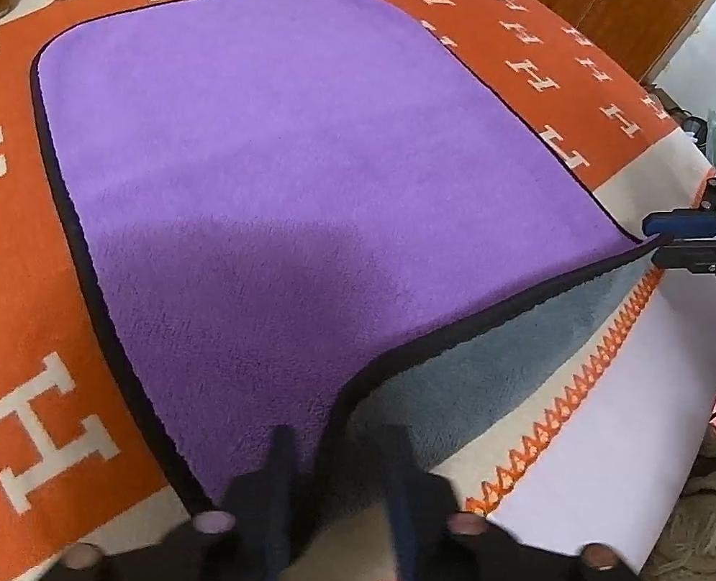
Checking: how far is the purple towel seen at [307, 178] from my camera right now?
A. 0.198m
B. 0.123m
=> A
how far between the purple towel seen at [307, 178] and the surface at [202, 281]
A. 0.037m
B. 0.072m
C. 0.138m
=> B
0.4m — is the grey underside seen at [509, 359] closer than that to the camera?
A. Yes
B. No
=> A
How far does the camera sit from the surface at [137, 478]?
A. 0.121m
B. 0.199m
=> A
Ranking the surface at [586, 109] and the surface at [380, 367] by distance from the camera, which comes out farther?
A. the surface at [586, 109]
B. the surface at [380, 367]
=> A
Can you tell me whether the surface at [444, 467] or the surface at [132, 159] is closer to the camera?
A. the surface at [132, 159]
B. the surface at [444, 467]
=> B
